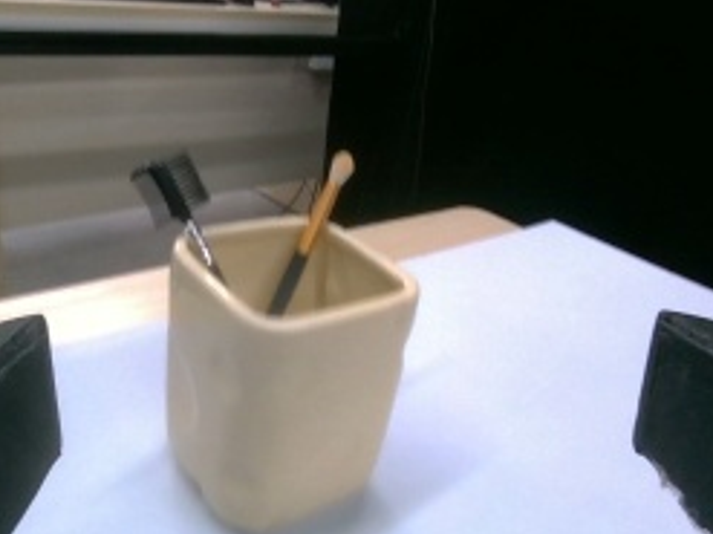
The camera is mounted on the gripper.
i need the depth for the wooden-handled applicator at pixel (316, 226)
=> 0.28 m
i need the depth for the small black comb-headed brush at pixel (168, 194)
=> 0.24 m
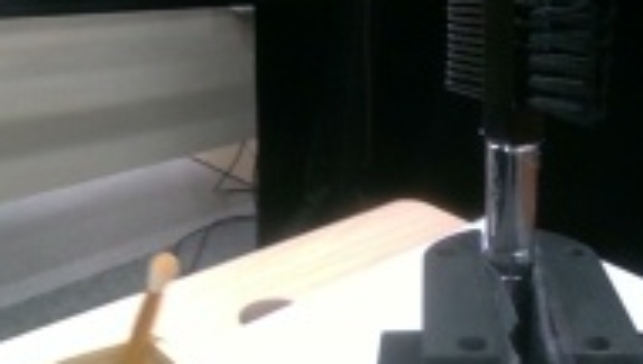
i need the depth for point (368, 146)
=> 1.58 m
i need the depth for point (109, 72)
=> 1.60 m
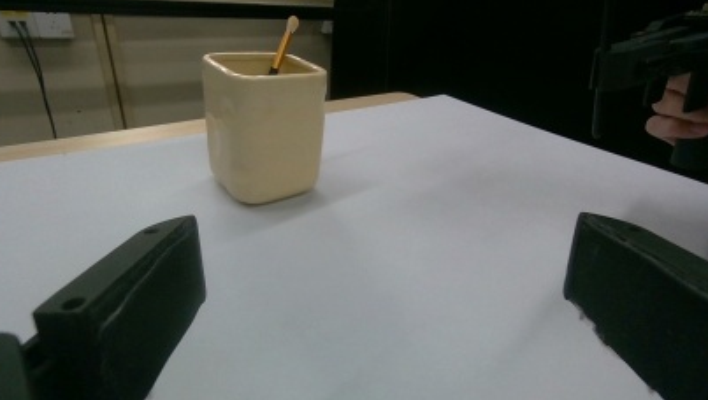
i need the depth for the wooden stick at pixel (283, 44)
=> 0.33 m
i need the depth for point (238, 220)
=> 0.30 m
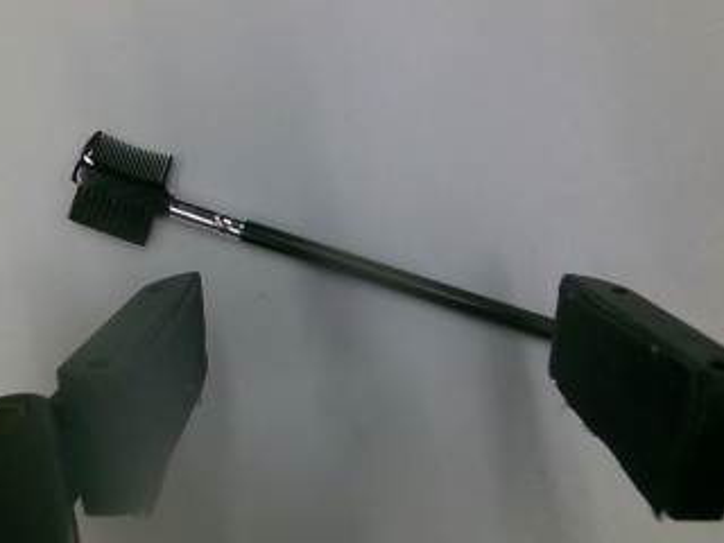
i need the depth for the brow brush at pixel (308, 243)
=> 0.13 m
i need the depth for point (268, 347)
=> 0.13 m
